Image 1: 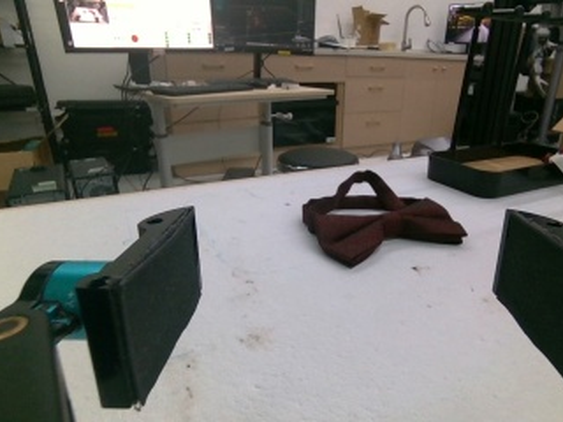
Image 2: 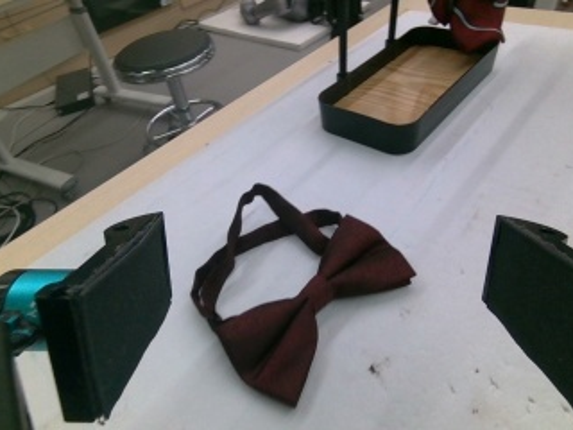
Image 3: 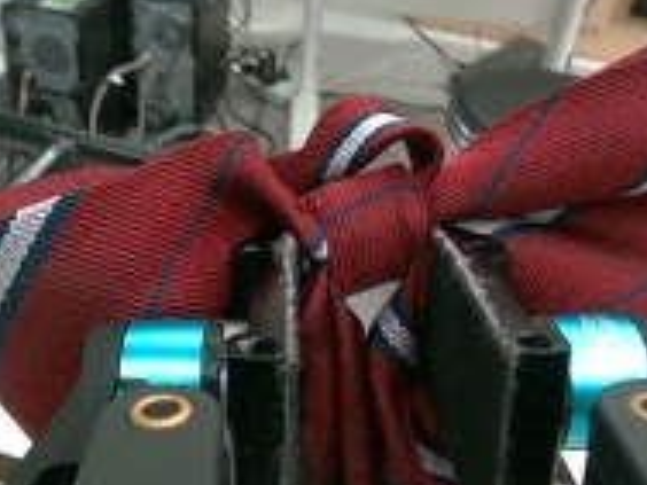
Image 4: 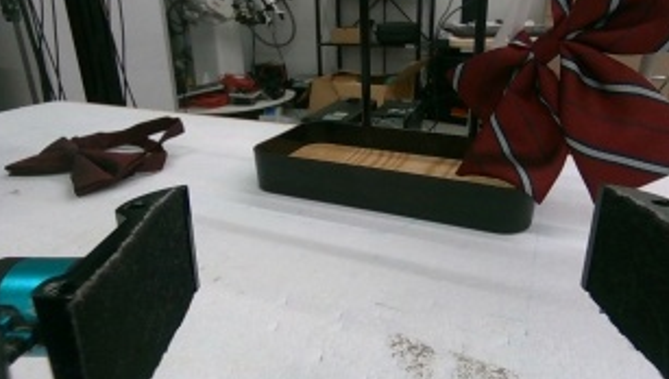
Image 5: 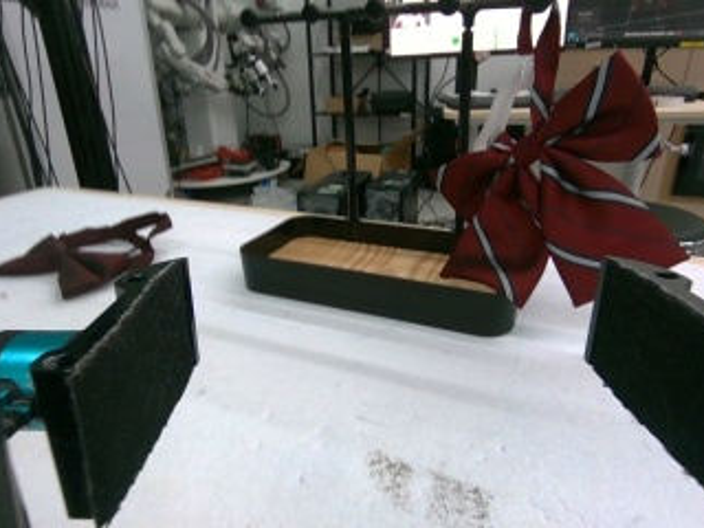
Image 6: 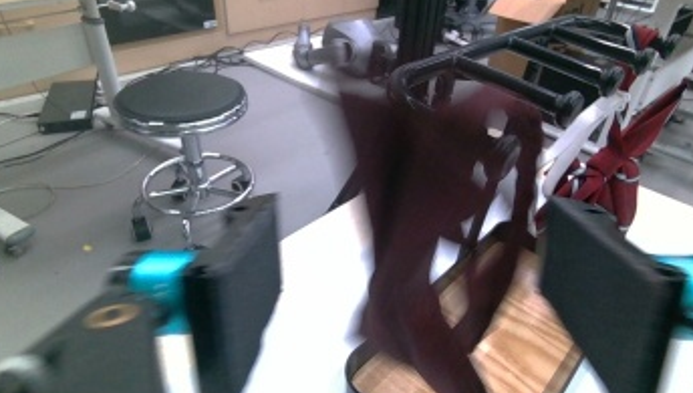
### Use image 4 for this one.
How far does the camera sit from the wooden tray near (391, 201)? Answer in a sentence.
That's 1.0 ft.

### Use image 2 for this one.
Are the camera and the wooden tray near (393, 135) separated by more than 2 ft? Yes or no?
No

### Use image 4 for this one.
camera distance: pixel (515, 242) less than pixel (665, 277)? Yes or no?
No

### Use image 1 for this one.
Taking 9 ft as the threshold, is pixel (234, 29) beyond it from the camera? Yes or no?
No

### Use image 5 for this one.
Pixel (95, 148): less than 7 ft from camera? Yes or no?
Yes

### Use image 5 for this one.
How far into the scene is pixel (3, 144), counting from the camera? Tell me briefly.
Looks like 6.1 ft.

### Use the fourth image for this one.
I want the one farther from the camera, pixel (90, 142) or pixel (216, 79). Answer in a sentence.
Pixel (216, 79) is further.

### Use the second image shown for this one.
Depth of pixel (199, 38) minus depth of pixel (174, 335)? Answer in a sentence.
That's about 3.2 ft.

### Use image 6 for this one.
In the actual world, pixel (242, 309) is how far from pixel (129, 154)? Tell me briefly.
Approximately 5.8 ft.

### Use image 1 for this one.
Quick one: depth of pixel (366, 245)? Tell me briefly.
Looks like 0.9 ft.

